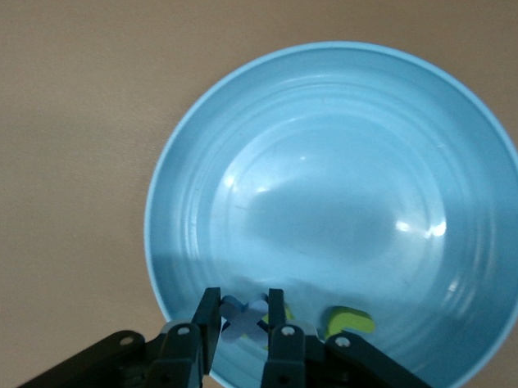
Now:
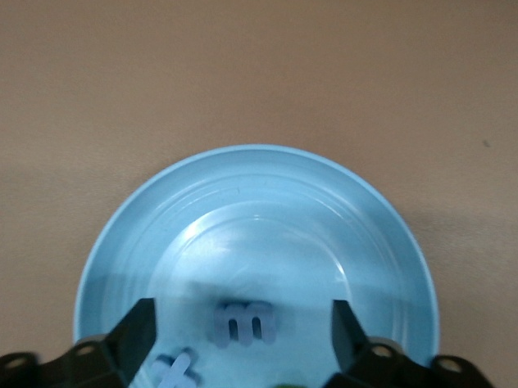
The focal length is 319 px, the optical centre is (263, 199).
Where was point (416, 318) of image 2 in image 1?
[505, 254]
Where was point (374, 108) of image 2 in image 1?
[488, 23]
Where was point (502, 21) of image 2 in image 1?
out of view
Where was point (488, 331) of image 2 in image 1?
out of view
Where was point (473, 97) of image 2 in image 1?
out of view
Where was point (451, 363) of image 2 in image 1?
on the gripper
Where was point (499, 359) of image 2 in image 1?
out of view
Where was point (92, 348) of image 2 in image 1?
on the gripper
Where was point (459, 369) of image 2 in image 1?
on the gripper
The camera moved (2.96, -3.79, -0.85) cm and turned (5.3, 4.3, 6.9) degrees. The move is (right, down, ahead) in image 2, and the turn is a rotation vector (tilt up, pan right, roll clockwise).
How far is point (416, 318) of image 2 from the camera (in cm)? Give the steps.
Same point in image 1: (505, 254)
Lens distortion: small
Without the rotation = (505, 254) rotated by (-5.3, -4.3, -6.9) degrees = (479, 254)
Disparity in y = 254 − 318 = -64 px
Pixels from centre = 254 − 199 = 55 px
Depth = (focal length × move down − pixels from centre × move ahead) ÷ disparity = (319 × (-3.79) − 55 × (-0.85)) ÷ (-64) = (-1209.01 − (-46.75)) ÷ (-64) = -1162.26 ÷ (-64) = 18.2 cm
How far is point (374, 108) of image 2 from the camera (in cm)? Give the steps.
Same point in image 1: (488, 23)
Lens distortion: small
Without the rotation = (488, 23) rotated by (-5.3, -4.3, -6.9) degrees = (426, 45)
Disparity in y = 45 − 108 = -63 px
Pixels from centre = 45 − 199 = -154 px
Depth = (focal length × move down − pixels from centre × move ahead) ÷ disparity = (319 × (-3.79) − (-154) × (-0.85)) ÷ (-63) = (-1209.01 − 130.9) ÷ (-63) = -1339.91 ÷ (-63) = 21.3 cm
